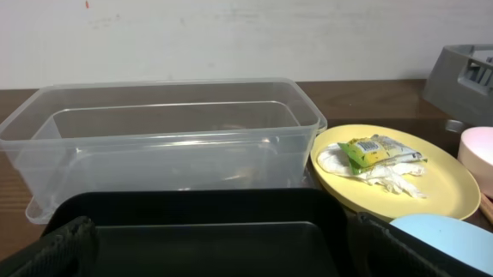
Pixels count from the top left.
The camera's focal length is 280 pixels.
Fingertips to the yellow plate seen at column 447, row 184, what's the distance? (in cm) Leave out the unit. -> 36.5
